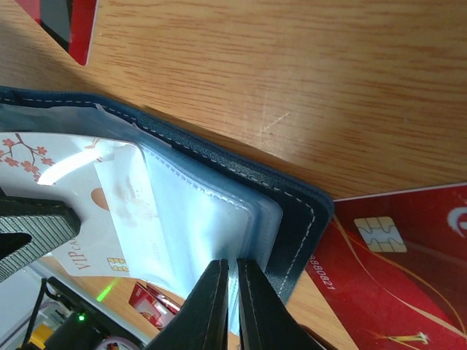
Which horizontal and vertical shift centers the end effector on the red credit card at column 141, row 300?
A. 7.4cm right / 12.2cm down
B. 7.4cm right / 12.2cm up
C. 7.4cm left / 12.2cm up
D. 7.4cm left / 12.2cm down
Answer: D.
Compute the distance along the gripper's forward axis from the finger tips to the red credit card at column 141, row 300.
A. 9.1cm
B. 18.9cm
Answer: A.
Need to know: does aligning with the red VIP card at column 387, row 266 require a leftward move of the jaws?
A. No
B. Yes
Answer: A.
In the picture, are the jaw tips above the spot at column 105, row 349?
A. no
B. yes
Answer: B.
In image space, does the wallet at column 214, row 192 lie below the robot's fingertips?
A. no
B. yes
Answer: A.
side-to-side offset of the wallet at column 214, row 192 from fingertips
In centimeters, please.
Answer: 0.5cm left.
